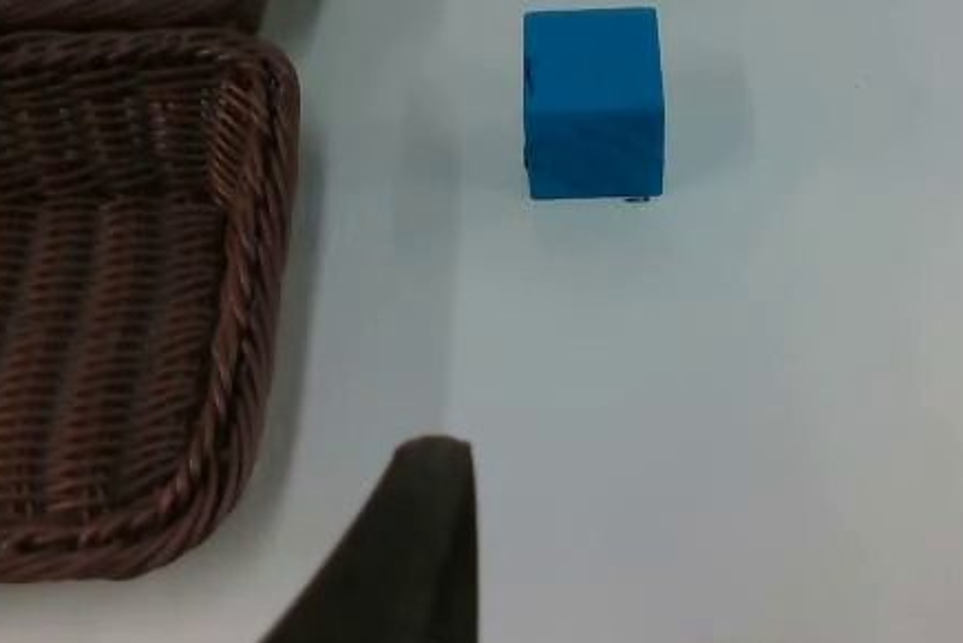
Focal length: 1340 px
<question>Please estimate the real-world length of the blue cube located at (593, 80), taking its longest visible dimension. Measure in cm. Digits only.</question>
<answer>6.7</answer>
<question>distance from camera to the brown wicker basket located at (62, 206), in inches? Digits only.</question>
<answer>19.1</answer>
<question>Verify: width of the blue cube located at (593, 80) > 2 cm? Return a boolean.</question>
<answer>true</answer>
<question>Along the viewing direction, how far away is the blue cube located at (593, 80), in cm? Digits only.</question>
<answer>45.9</answer>
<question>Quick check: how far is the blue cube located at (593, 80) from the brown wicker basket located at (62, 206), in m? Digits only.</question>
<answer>0.196</answer>
